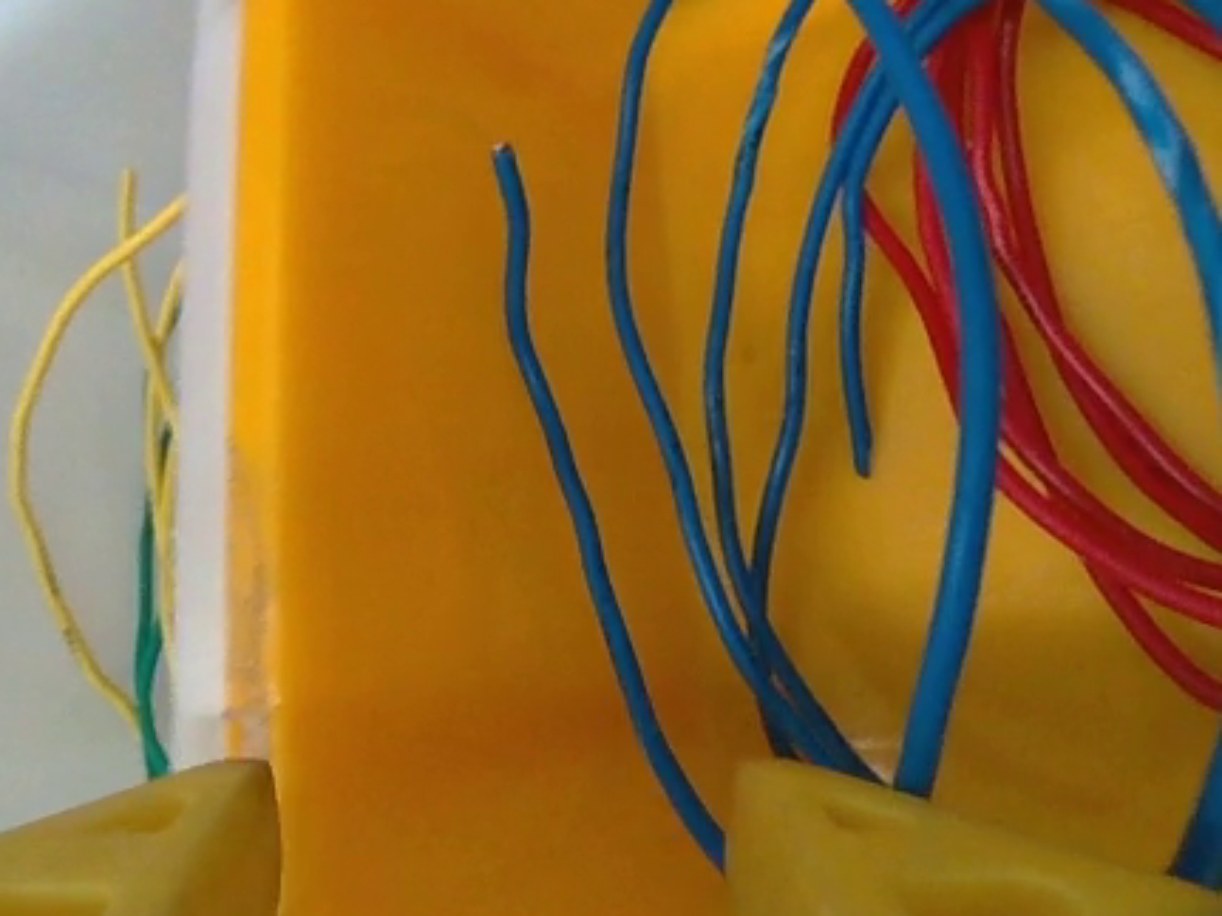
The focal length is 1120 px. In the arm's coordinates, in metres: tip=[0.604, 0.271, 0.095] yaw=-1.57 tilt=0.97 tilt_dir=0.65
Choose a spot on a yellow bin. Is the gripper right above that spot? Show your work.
Yellow bin: at (440, 267)
Spot straight below the gripper: (857, 771)
Gap right in the picture ≈ -0.022 m
Gap up in the picture ≈ 0.058 m
Picture right, in the arm's axes = (cos(yaw), sin(yaw)) = (cos(-1.57), sin(-1.57)) = (0.001, -1.000)
Picture up, in the arm's axes = (-sin(yaw), cos(yaw)) = (1.000, 0.001)
Move = gap right * picture right + gap up * picture up = -0.022 * (0.001, -1.000) + 0.058 * (1.000, 0.001) = (0.058, 0.022) m
New position = tip + move = (0.604, 0.271) + (0.058, 0.022) = (0.662, 0.293) m
Distance to move = sqrt(0.058^2 + 0.022^2) = 0.062 m
Lined up (within 0.02 m)? 0.062 >= 0.02, so no
